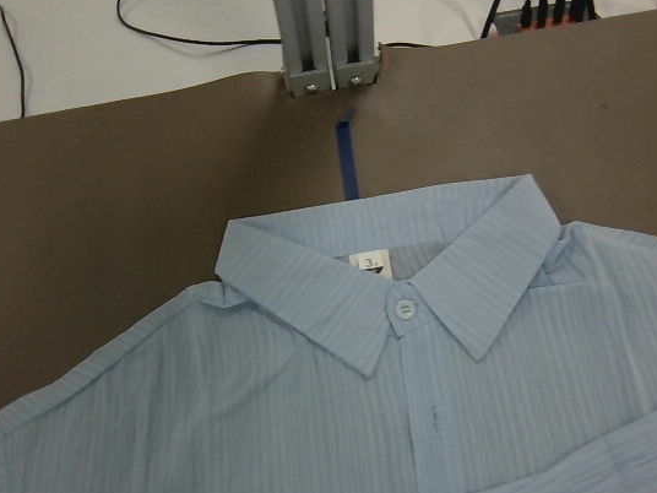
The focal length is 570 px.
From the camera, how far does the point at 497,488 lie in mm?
300

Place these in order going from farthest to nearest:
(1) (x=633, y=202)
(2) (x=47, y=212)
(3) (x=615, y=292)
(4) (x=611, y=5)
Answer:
(4) (x=611, y=5) > (2) (x=47, y=212) > (1) (x=633, y=202) > (3) (x=615, y=292)

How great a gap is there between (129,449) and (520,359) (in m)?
0.235

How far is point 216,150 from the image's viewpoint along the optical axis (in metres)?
0.416

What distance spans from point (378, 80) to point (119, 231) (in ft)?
0.708

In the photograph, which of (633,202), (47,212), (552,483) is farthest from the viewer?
(47,212)

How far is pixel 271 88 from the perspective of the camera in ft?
1.417

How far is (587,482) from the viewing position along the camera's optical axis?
0.975ft

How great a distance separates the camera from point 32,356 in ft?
1.189

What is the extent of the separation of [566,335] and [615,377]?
0.035 m

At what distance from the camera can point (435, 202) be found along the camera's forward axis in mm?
379

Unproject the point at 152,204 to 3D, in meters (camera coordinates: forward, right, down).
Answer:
(0.402, -0.123, -0.030)

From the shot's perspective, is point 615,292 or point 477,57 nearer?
point 615,292

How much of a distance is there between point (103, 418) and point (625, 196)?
1.171 feet

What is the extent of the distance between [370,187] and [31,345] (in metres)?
0.244

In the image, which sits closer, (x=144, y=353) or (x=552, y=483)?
(x=552, y=483)

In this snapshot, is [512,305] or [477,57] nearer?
[512,305]

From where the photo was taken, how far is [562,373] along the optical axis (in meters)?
0.324

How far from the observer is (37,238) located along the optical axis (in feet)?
1.311

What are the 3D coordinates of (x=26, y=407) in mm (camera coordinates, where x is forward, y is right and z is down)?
(347, -184, 98)

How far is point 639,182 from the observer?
1.216 ft

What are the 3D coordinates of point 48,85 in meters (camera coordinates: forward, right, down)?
(0.605, -0.293, -0.169)

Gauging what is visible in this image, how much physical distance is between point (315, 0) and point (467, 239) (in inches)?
6.91
